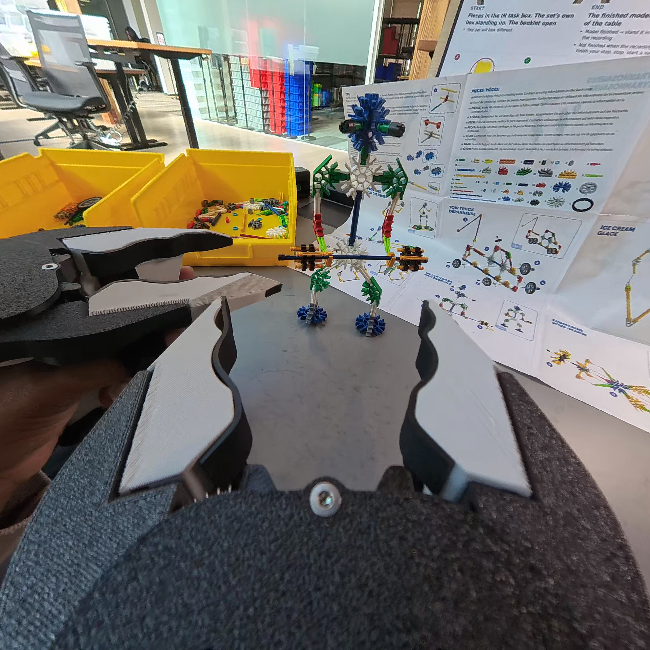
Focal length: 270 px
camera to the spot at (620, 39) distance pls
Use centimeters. 30.3 cm
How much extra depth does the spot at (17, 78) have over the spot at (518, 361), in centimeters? 243.0 cm
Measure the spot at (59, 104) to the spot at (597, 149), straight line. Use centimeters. 384.7 cm
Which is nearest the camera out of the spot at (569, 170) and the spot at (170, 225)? the spot at (569, 170)
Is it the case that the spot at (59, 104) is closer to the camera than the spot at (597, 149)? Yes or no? no
